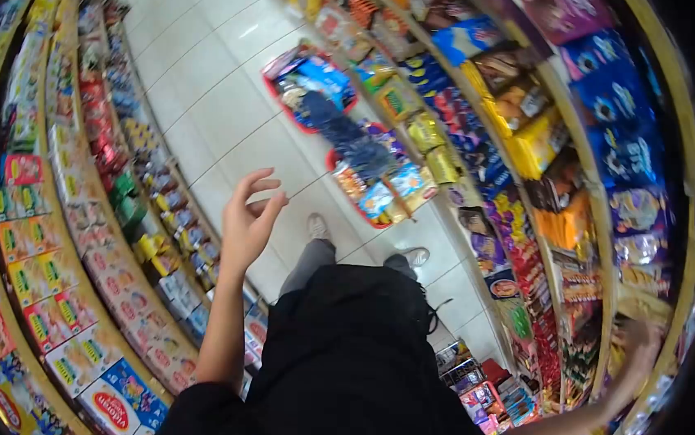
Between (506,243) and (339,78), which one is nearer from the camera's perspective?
(506,243)

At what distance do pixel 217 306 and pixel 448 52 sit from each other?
656 mm

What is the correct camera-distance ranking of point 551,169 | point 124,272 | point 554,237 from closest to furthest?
1. point 551,169
2. point 554,237
3. point 124,272

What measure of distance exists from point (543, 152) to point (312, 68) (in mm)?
847

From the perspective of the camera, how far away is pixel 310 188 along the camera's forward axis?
3.959 ft

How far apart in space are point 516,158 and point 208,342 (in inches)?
26.50

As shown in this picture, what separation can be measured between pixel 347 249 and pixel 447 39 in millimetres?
1016

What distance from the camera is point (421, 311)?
0.407m

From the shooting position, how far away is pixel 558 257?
20.69 inches

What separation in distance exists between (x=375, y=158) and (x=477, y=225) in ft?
1.804

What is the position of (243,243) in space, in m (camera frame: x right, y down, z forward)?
(-0.122, 0.031, 0.281)

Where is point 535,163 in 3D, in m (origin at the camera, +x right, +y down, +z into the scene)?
(0.397, -0.110, 0.416)

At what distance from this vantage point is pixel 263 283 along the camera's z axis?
1.208 meters

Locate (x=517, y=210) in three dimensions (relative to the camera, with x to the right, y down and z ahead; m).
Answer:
(0.573, -0.021, 0.711)

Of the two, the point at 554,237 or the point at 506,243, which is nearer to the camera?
the point at 554,237

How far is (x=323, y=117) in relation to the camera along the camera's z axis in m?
0.898

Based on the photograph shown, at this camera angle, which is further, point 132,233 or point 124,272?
point 132,233

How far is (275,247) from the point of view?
1216 mm

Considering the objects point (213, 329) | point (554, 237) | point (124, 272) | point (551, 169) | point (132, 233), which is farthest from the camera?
point (132, 233)

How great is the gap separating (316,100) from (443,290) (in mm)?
1063

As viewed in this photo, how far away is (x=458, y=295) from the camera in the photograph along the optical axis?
1.194m

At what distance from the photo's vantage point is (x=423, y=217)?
4.156 feet

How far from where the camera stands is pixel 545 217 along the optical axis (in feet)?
1.591
